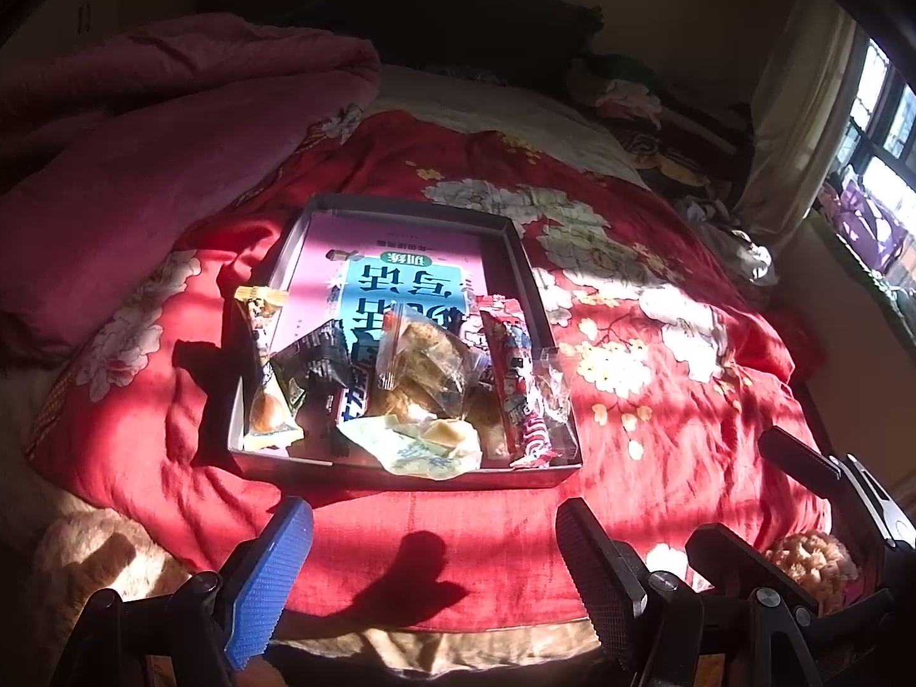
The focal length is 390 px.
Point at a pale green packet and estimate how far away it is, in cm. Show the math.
Pixel: (433, 450)
Endpoints: (354, 442), (481, 452)
Apparent size = √((481 − 354)² + (452 − 442)²) = 127 px
Real size ≈ 7.6 cm
Depth = focal length × real size / apparent size = 390 × 7.6 / 127 = 23.3 cm
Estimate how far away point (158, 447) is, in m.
0.23
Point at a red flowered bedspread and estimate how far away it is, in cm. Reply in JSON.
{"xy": [679, 375], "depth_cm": 36.0}
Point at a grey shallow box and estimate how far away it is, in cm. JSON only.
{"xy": [507, 267], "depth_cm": 39.4}
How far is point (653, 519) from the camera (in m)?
0.26
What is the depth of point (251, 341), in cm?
23.1
